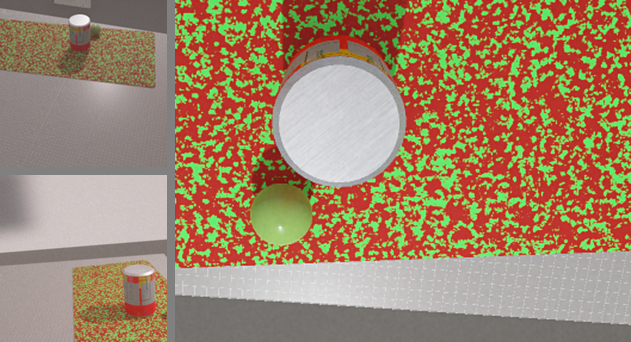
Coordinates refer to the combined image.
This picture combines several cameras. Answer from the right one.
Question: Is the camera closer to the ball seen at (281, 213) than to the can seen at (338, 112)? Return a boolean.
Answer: false

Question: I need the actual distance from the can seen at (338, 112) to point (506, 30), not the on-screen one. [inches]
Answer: roughly 6.4 in

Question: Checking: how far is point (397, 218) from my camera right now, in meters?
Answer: roughly 0.557 m

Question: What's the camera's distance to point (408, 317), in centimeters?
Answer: roughly 160.6 cm

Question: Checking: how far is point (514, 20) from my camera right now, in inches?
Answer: roughly 20.6 in

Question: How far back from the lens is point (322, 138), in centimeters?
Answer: roughly 42.3 cm

